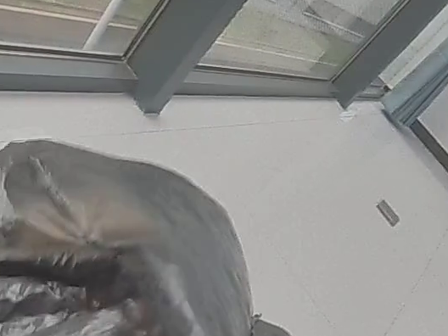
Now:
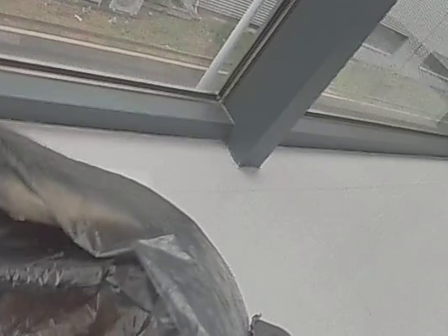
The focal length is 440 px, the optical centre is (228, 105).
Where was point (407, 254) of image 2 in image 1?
[282, 177]
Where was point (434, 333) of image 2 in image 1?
[307, 234]
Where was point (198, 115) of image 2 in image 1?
[106, 74]
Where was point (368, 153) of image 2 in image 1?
[248, 97]
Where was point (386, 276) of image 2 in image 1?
[265, 193]
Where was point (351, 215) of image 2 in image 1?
[235, 148]
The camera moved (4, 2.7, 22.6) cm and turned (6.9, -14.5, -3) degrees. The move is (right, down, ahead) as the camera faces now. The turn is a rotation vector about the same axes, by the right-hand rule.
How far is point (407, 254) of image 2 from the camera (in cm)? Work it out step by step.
In image 1: (282, 177)
Lens distortion: too large to triangulate
Depth by eye ≈ 102.1 cm
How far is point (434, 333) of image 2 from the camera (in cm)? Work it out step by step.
In image 1: (307, 234)
Lens distortion: too large to triangulate
Depth by eye ≈ 84.2 cm
